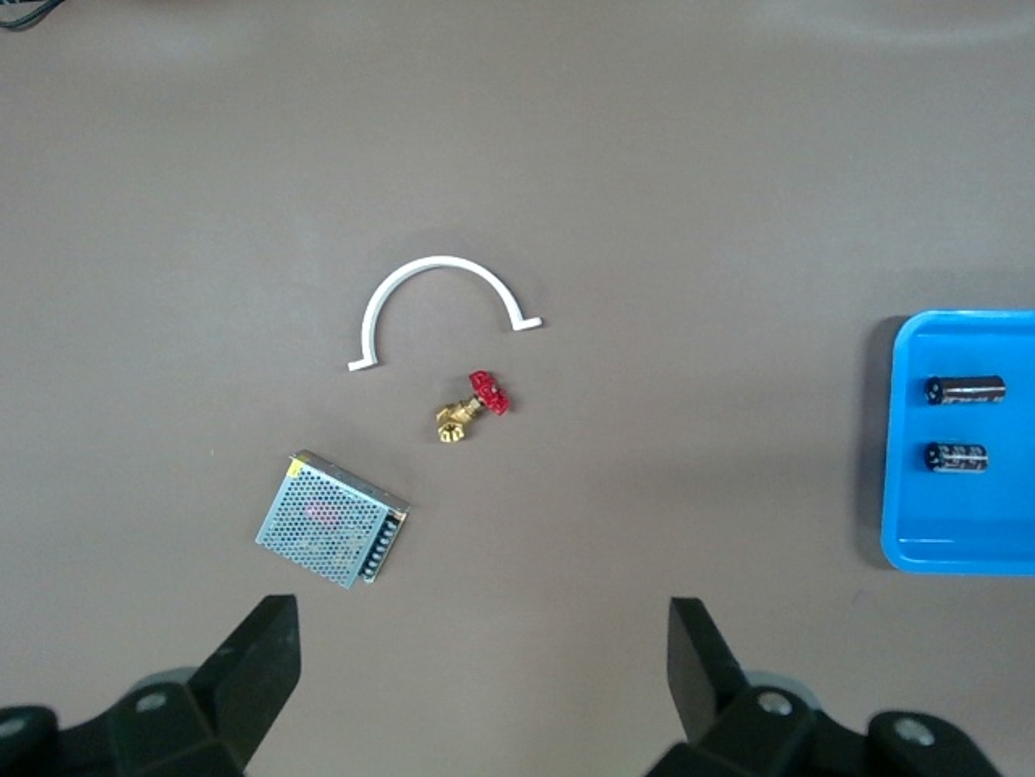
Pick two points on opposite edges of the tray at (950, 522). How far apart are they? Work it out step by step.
True size: about 26.2 cm
Edge pixels: (958, 311), (958, 573)
Size in pixels = 573 - 311 = 262 px
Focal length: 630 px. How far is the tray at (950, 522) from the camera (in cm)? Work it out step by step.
Distance from the camera = focal length * true size / size in pixels = 630 * 26.2 / 262 = 63.0 cm
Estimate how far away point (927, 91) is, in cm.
61.6
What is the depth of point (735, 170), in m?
0.628
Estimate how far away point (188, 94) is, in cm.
64.0
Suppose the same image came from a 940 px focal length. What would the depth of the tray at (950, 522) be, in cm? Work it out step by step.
Distance from the camera = focal length * true size / size in pixels = 940 * 26.2 / 262 = 94.0 cm
